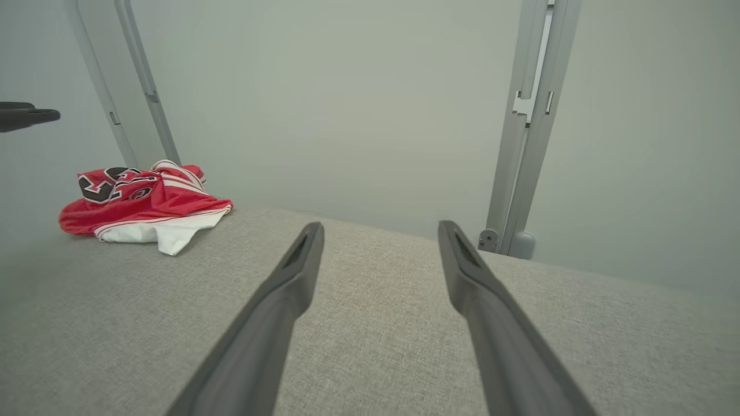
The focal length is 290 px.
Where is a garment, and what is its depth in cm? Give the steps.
Pixel: (144, 208)
Opposite edges: (80, 189), (221, 218)
Span in the image = √((221 − 80)² + (218 − 189)²) = 144 px
Real span ≈ 19.8 cm
Distance from the camera = focal length × real span ÷ span in the image = 290 × 19.8 ÷ 144 = 39.9 cm
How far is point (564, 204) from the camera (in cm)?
50.8
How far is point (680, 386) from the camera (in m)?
0.165
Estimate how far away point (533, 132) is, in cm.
48.3
